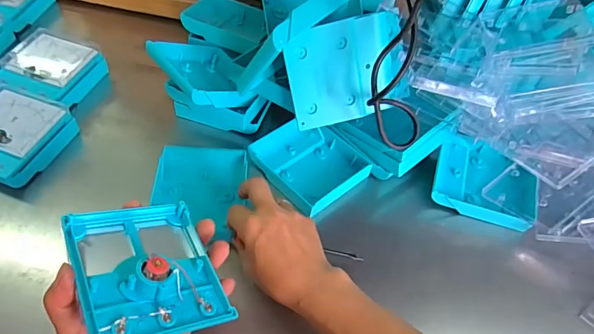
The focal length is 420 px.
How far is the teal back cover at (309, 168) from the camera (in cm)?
51.1
